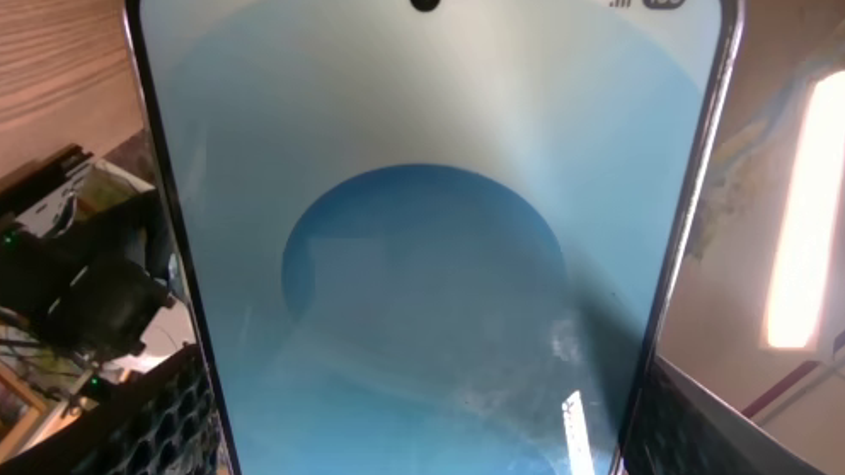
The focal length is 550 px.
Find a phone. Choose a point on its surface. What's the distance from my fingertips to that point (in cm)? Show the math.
Where the fingertips would meet: pixel (419, 373), depth ≈ 9.5 cm
Phone: pixel (433, 106), depth ≈ 6.7 cm
Ahead = object depth − fingertip depth = 6.7 − 9.5 = -2.8 cm
Right of the fingertips ≈ 0.2 cm
Down from the fingertips ≈ -4.2 cm
Distance = √(ahead² + right² + down²) = √((-2.8)² + 0.2² + (-4.2)²) = 5.1 cm
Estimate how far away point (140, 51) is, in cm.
6.5
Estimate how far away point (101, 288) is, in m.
0.463
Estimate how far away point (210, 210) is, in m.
0.074
